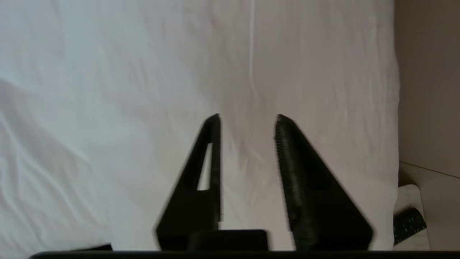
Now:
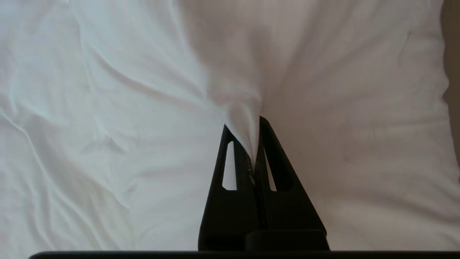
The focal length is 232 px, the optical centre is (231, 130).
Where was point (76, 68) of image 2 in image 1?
[50, 35]
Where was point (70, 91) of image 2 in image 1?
[43, 58]
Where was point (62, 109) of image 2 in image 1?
[34, 76]
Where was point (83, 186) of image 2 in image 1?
[55, 154]
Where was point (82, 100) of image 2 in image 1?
[55, 68]
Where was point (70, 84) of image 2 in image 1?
[43, 51]
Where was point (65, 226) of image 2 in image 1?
[35, 194]
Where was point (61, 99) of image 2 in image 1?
[32, 66]
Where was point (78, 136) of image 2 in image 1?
[51, 103]
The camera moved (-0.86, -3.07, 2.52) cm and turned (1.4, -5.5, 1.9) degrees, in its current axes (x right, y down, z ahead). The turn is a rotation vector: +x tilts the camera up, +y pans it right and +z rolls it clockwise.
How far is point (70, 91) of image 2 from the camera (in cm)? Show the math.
Same point in image 1: (43, 58)
Lens distortion: small
Without the rotation = (43, 58) rotated by (-1.4, 5.5, -1.9) degrees = (76, 74)
Shift in y = 74 - 91 = -17 px
Pixels from centre = 74 - 130 = -56 px
Depth = (focal length * move down - pixels from centre * move ahead) / shift = (232 * (-3.07) - (-56) * 2.52) / (-17) = (-712.24 - (-141.12)) / (-17) = -571.12 / (-17) = 33.6 cm
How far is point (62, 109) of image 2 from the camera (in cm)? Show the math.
Same point in image 1: (34, 76)
Lens distortion: small
Without the rotation = (34, 76) rotated by (-1.4, 5.5, -1.9) degrees = (69, 91)
Shift in y = 91 - 109 = -18 px
Pixels from centre = 91 - 130 = -39 px
Depth = (focal length * move down - pixels from centre * move ahead) / shift = (232 * (-3.07) - (-39) * 2.52) / (-18) = (-712.24 - (-98.28)) / (-18) = -613.96 / (-18) = 34.1 cm
